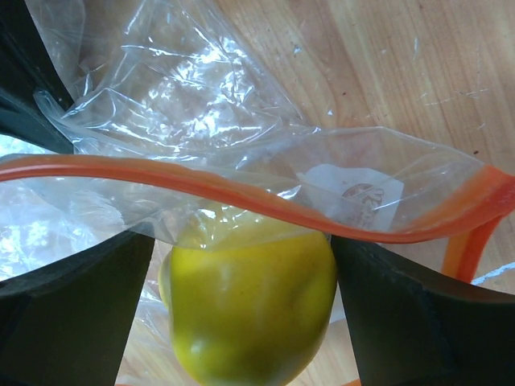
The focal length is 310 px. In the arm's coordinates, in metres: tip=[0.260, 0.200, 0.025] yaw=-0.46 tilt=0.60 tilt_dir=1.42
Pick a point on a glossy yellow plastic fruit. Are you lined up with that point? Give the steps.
Glossy yellow plastic fruit: pixel (251, 305)
Spot straight below the gripper: (241, 232)
Gap right in the picture ≈ 0.014 m
Gap up in the picture ≈ -0.008 m
Picture right, in the arm's axes = (cos(yaw), sin(yaw)) = (cos(-0.46), sin(-0.46)) = (0.896, -0.444)
Picture up, in the arm's axes = (-sin(yaw), cos(yaw)) = (0.444, 0.896)
Move = gap right × picture right + gap up × picture up = 0.014 × (0.896, -0.444) + (-0.008) × (0.444, 0.896) = (0.009, -0.013) m
Goal = tip + move = (0.260, 0.200) + (0.009, -0.013) = (0.269, 0.187) m
Distance to move = √(0.009² + (-0.013)²) = 0.016 m
Lined up (within 0.02 m)? 0.016 < 0.02, so yes
